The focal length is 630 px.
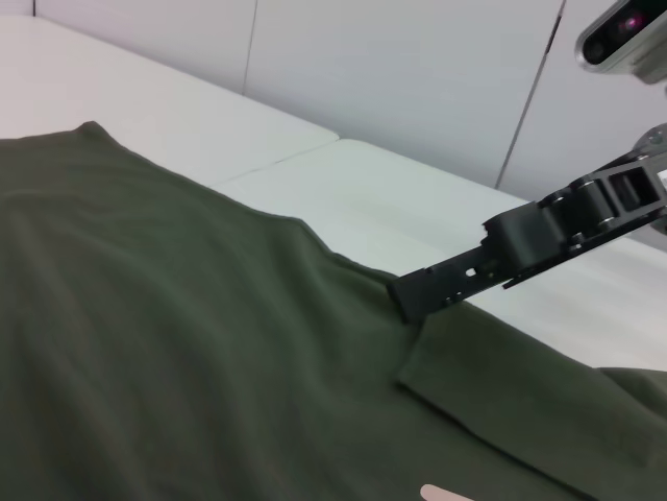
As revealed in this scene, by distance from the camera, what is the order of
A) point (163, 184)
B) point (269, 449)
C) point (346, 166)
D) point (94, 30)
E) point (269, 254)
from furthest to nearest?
point (94, 30) → point (346, 166) → point (163, 184) → point (269, 254) → point (269, 449)

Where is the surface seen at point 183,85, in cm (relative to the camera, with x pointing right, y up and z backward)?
(-19.7, 23.4, -88.1)

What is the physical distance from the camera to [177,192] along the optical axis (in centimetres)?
55.5

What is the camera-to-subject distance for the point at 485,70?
0.778m

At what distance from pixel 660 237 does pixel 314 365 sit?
1.816ft

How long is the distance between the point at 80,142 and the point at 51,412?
1.185ft

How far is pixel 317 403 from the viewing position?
354 millimetres

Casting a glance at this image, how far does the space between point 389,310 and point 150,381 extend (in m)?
0.178

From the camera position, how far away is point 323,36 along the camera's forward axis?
2.800 ft

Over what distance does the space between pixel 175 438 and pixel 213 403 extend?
29mm

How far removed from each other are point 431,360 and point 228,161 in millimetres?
354

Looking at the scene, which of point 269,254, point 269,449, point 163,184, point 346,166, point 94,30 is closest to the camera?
point 269,449

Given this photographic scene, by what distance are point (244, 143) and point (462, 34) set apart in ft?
0.980

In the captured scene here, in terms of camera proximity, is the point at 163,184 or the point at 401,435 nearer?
the point at 401,435

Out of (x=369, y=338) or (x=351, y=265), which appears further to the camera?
(x=351, y=265)

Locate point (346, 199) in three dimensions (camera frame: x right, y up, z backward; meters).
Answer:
(0.020, 0.056, -0.643)

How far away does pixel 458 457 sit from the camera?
1.122ft

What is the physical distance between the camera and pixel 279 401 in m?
0.348

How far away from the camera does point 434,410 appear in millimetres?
372

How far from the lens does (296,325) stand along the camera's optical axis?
415 millimetres

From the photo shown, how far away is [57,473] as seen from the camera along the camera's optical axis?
0.276 m

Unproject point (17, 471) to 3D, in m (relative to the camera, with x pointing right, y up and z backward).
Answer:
(-0.132, -0.092, -0.273)
